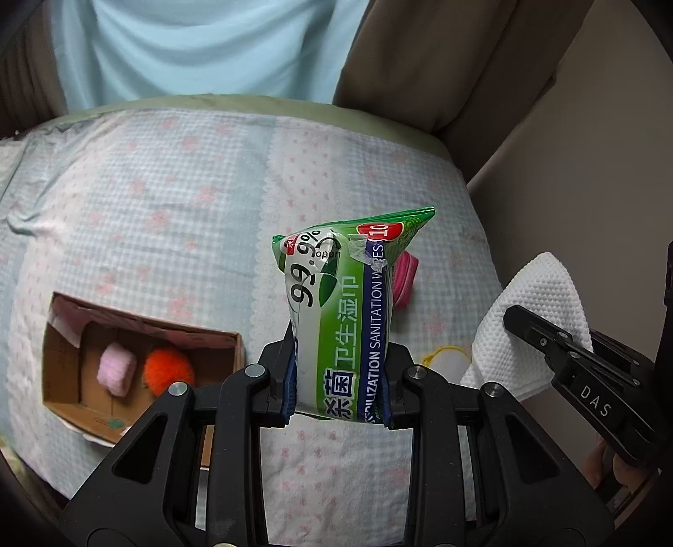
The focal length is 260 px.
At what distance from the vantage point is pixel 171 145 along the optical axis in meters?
0.47

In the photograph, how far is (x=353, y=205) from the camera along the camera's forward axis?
0.52 metres

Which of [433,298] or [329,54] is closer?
[433,298]

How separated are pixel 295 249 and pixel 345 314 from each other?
29 mm

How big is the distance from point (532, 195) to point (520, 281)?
65.2 cm

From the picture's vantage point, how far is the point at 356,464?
0.30 m

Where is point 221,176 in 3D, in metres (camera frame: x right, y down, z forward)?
(-0.234, -0.164, 0.472)

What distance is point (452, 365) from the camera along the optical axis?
401mm

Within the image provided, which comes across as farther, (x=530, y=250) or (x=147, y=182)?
(x=530, y=250)

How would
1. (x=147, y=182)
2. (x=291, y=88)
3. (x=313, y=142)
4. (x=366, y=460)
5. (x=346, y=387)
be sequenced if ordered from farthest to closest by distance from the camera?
(x=291, y=88) → (x=313, y=142) → (x=147, y=182) → (x=366, y=460) → (x=346, y=387)

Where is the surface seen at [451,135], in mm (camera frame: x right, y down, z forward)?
(387, -410, 742)

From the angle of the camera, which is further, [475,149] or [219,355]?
[475,149]

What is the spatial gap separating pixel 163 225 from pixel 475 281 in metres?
0.65

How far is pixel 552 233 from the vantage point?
20.49 inches

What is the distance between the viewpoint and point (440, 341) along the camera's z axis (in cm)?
43.5

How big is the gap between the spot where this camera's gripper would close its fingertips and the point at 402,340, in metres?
0.33

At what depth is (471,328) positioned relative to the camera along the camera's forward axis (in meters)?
0.46

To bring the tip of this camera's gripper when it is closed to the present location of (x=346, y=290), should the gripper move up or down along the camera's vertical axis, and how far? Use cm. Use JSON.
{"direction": "up", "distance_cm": 2.4}

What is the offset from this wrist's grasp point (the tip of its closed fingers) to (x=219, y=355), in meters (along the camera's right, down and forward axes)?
(-0.172, 0.110, 0.201)

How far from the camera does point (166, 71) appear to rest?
62.2cm

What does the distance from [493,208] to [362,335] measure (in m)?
0.88

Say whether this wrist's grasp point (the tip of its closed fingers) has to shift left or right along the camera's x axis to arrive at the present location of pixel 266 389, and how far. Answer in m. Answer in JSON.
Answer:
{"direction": "left", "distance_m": 0.023}

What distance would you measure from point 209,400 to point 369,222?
0.08m

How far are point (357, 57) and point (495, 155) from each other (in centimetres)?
56.1

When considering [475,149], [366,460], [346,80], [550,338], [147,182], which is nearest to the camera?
[550,338]

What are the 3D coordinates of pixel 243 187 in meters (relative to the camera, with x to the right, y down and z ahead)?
(-0.183, -0.137, 0.473)

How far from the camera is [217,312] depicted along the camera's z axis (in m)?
0.37
